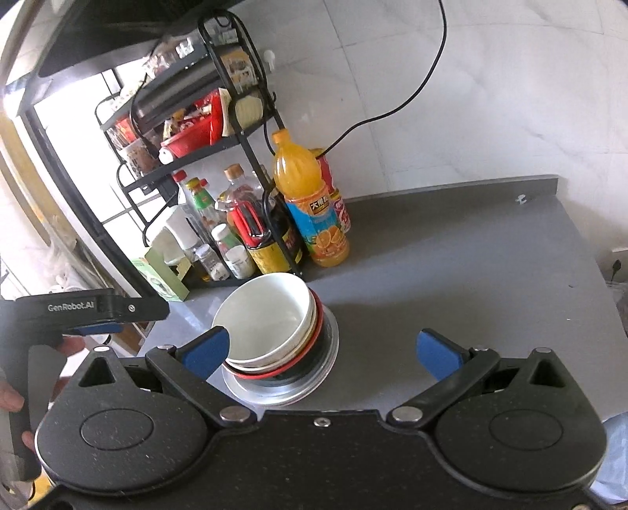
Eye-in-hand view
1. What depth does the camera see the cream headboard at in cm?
Not found
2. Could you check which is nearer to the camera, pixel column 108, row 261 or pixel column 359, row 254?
Pixel column 359, row 254
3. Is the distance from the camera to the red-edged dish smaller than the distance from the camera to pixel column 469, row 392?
No
